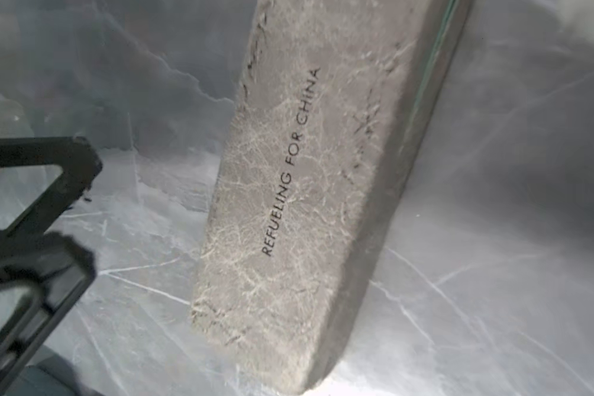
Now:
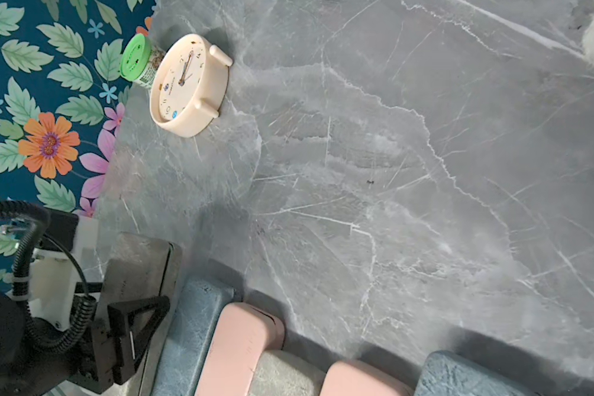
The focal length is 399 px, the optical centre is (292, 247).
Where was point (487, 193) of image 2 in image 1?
[392, 277]
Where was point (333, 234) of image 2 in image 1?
[175, 318]
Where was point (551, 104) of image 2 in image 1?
[489, 108]
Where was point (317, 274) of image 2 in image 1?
[166, 379]
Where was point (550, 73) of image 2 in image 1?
[484, 37]
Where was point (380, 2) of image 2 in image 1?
out of view
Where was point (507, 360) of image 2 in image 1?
out of view
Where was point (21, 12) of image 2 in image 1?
out of view
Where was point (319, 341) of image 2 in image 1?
out of view
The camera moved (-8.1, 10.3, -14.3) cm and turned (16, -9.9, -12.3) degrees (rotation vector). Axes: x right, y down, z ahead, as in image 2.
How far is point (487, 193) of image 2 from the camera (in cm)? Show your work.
Match in image 1: (392, 277)
Lens distortion: small
Without the rotation = (392, 277) rotated by (-16, 9.9, 12.3) degrees = (457, 432)
Shift in y = 432 - 193 = 239 px
Pixels from centre = 432 - 247 = 185 px
Depth = (focal length · move down - pixels from centre · move ahead) / shift = (399 · 10.3 - 185 · (-14.3)) / 239 = (4109.7 - (-2645.5)) / 239 = 6755.2 / 239 = 28.3 cm
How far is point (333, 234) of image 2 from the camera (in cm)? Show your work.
Match in image 1: (175, 318)
Lens distortion: small
Without the rotation = (175, 318) rotated by (-16, 9.9, 12.3) degrees = (215, 415)
Shift in y = 415 - 234 = 181 px
Pixels from centre = 415 - 247 = 168 px
Depth = (focal length · move down - pixels from centre · move ahead) / shift = (399 · 10.3 - 168 · (-14.3)) / 181 = (4109.7 - (-2402.4)) / 181 = 6512.1 / 181 = 36.0 cm
